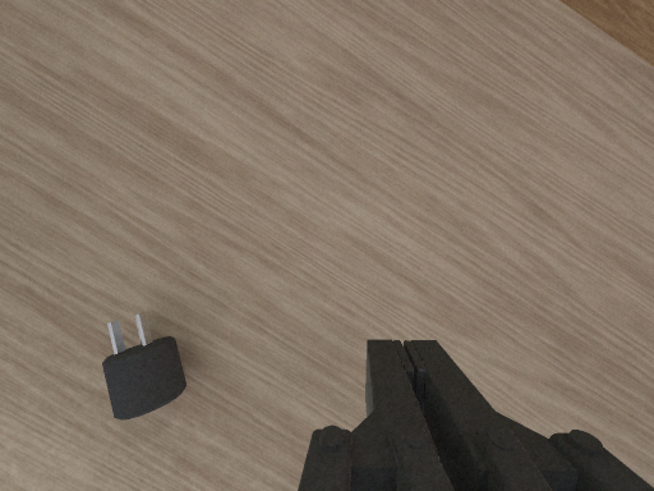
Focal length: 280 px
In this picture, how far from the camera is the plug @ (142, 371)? 5.0 inches
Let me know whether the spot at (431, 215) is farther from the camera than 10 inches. no
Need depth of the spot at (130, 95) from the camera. 6.6 inches
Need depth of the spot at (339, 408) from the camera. 6.4 inches
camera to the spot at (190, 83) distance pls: 6.8 inches
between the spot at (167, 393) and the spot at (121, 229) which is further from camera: the spot at (121, 229)
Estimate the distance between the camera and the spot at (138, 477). 5.9 inches
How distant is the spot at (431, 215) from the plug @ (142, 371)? 6.9 inches
